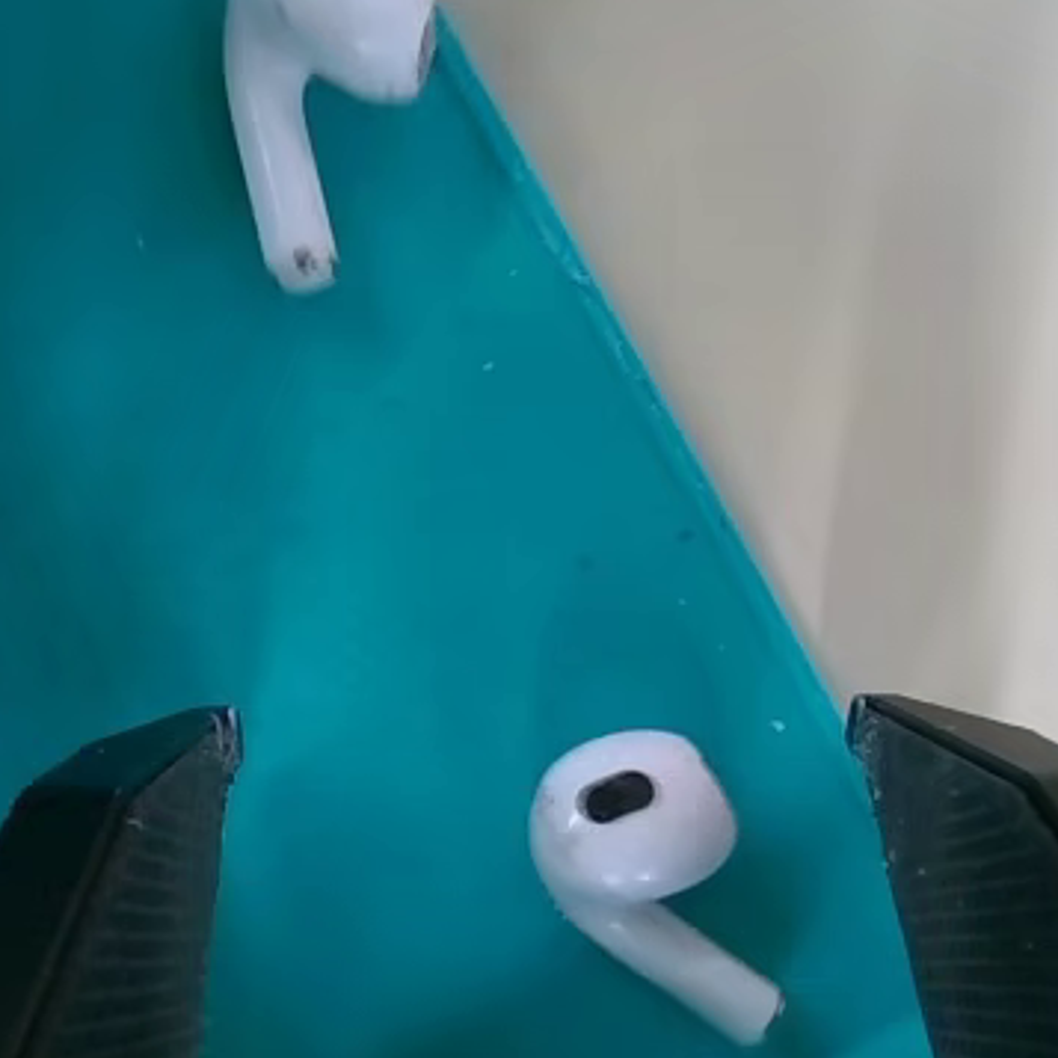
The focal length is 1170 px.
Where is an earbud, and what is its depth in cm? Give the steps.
Position in the image: (632, 837)
Endpoints: (605, 735), (677, 1001)
Apparent size = √((677 - 605)² + (1001 - 735)²) = 276 px
True size ≈ 2.8 cm
Depth = focal length · true size / apparent size = 1170 · 2.8 / 276 = 11.9 cm
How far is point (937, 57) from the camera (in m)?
0.127
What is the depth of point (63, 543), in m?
0.124
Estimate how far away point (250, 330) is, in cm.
12.4
